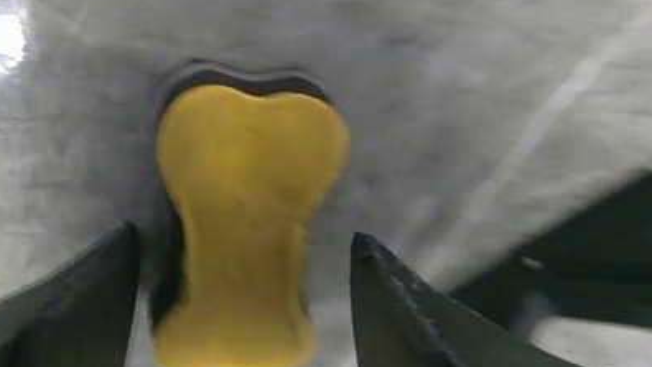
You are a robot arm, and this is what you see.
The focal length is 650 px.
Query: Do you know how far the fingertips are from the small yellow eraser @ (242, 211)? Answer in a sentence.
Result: The distance separating the small yellow eraser @ (242, 211) from the fingertips is 2.1 centimetres.
